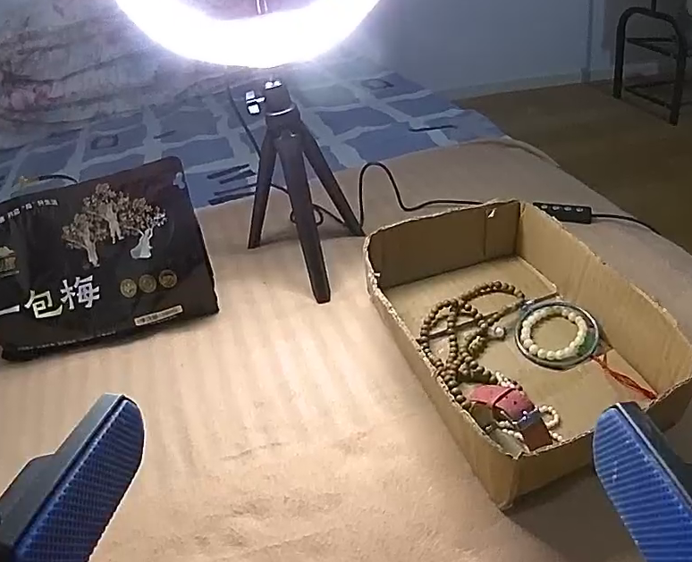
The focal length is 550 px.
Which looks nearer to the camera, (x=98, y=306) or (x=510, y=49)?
(x=98, y=306)

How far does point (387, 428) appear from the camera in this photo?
15.05 inches

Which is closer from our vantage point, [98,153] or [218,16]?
[218,16]

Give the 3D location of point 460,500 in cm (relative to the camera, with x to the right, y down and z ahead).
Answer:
(7.2, 14.0, 32.5)

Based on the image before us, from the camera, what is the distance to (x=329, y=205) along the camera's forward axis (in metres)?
0.67

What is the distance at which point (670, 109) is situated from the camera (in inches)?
64.45

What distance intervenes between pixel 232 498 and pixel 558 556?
0.21 meters

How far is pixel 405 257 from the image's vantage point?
49.8 cm

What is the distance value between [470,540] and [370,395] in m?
0.14

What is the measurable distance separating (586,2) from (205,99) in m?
1.66

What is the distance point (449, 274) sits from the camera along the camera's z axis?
1.685 ft

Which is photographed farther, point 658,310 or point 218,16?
point 218,16

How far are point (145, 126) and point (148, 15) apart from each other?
27.38 inches

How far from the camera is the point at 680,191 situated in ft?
4.21

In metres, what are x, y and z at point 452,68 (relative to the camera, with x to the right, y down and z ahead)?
(0.393, -0.782, 1.900)

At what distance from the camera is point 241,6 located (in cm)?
41.3

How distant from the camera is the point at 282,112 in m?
0.48
